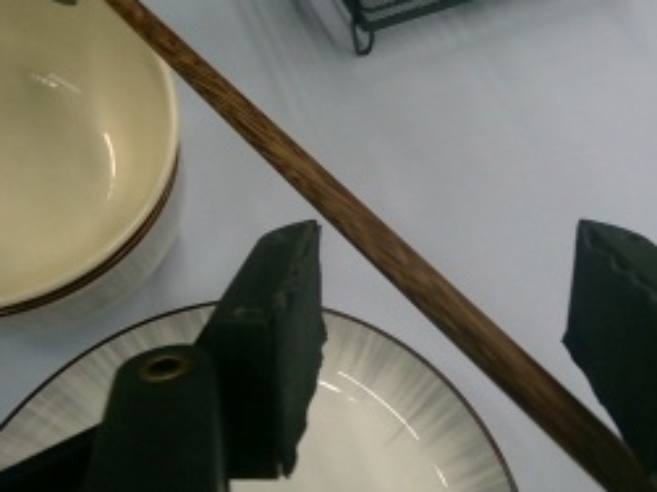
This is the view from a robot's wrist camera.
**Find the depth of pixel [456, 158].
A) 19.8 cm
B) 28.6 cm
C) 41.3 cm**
B

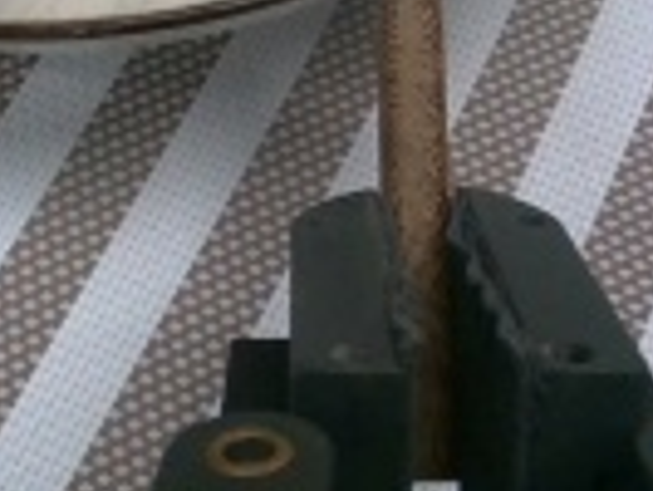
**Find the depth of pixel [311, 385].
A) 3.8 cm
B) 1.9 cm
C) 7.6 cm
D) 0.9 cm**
C

